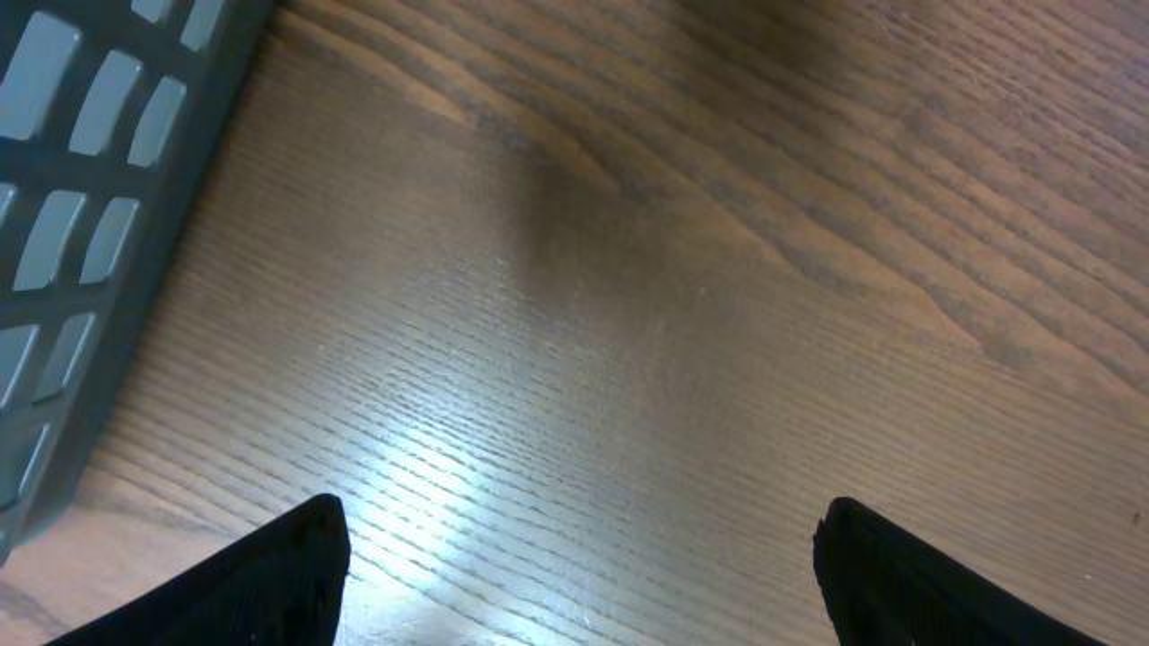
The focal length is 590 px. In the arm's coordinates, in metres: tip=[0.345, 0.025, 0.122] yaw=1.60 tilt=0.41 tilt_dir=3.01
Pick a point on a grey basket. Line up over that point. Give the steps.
Grey basket: at (126, 69)
Going straight down, the gripper lands at: (551, 390)
Gap right in the image ≈ -0.106 m
Gap up in the image ≈ 0.091 m
Image right, in the arm's axes = (cos(yaw), sin(yaw)) = (cos(1.60), sin(1.60)) = (-0.029, 1.000)
Image up, in the arm's axes = (-sin(yaw), cos(yaw)) = (-1.000, -0.029)
Move = gap right × image right + gap up × image up = -0.106 × (-0.029, 1.000) + 0.091 × (-1.000, -0.029) = (-0.088, -0.109) m
New position = tip + move = (0.345, 0.025) + (-0.088, -0.109) = (0.257, -0.084) m
Length of the move = √((-0.088)² + (-0.109)²) = 0.140 m
Lined up before the move (within 0.02 m)? 0.140 ≥ 0.02, so no
